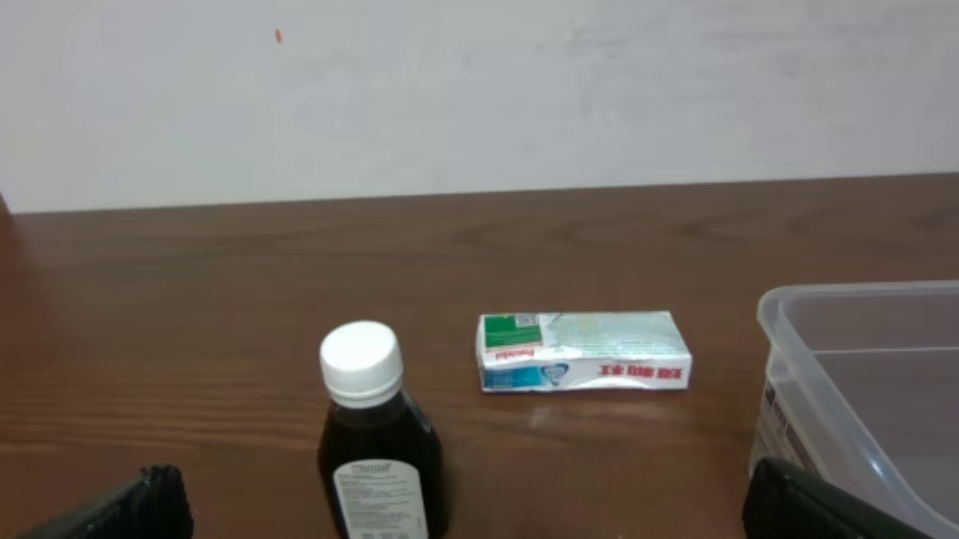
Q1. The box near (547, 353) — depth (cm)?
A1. 33.5 cm

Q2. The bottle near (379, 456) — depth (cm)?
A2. 23.2 cm

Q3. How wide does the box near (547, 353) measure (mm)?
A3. 46 mm

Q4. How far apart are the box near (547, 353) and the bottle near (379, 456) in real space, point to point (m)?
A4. 0.135 m

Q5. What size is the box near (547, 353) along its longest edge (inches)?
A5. 4.7 in

